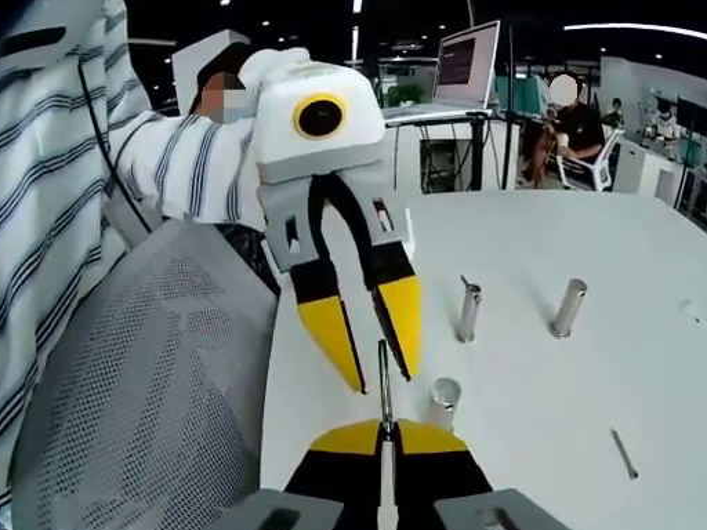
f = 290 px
Q1. The spot at pixel x=351, y=152 is it farther from camera than the spot at pixel x=510, y=142? Write 1 for yes and 0 for no.
A1. 0

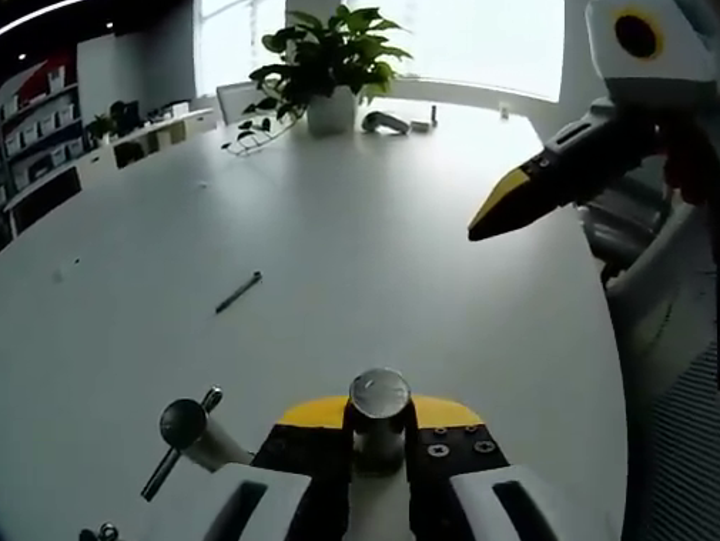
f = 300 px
Q2. The spot at pixel x=556, y=83 is it farther from camera than the metal pin at x=379, y=406? Write 1 for yes and 0 for no.
A2. 1

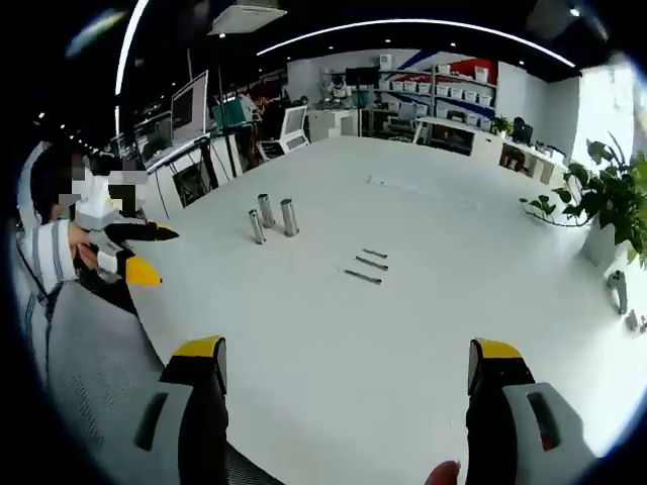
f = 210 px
Q3. The metal pins at x=264, y=210 is it farther from camera than the spot at pixel x=234, y=289? Write 1 for yes and 0 for no.
A3. 1

